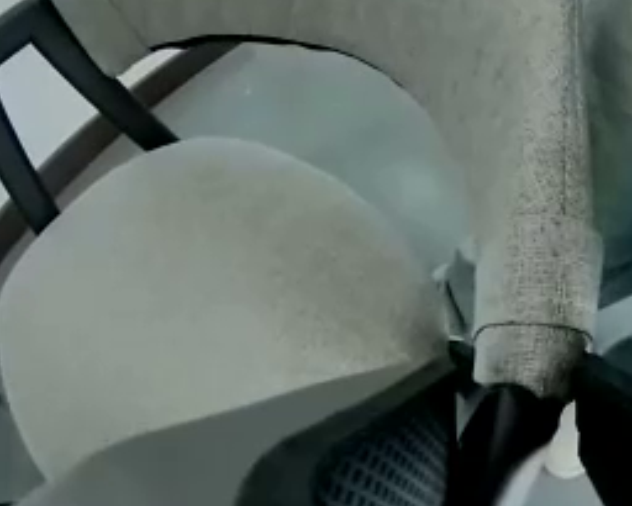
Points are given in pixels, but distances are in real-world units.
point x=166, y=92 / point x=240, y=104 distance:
266 millimeters
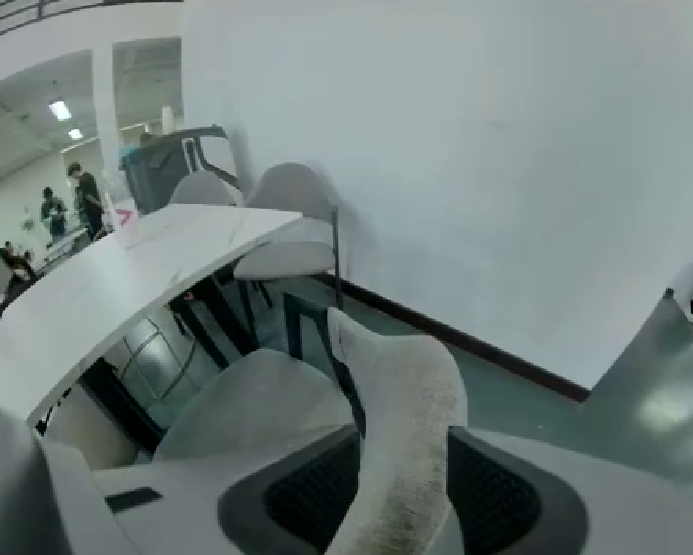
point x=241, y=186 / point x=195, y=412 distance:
1861 millimeters
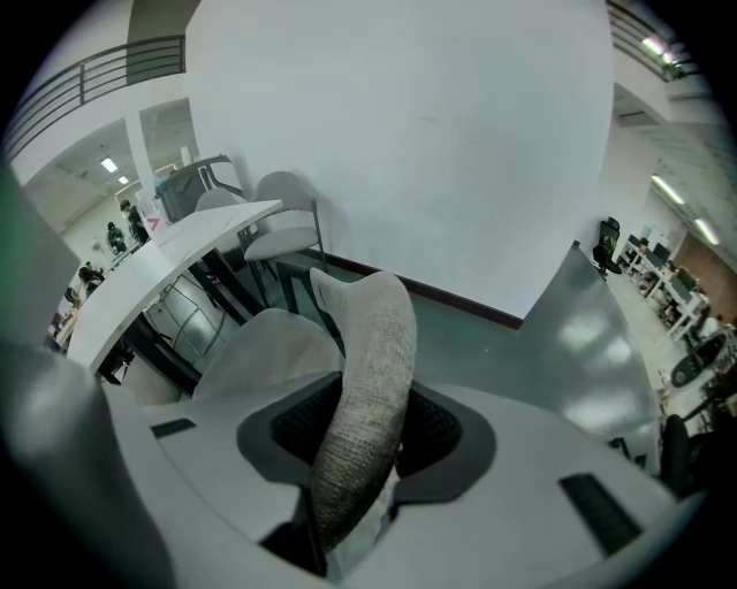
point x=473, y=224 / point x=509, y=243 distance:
204 millimeters
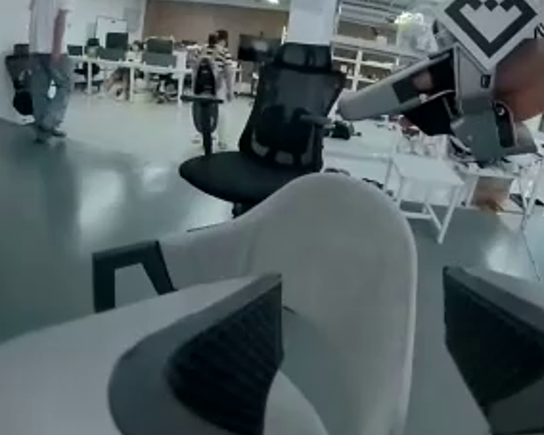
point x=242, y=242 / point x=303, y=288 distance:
134 millimeters
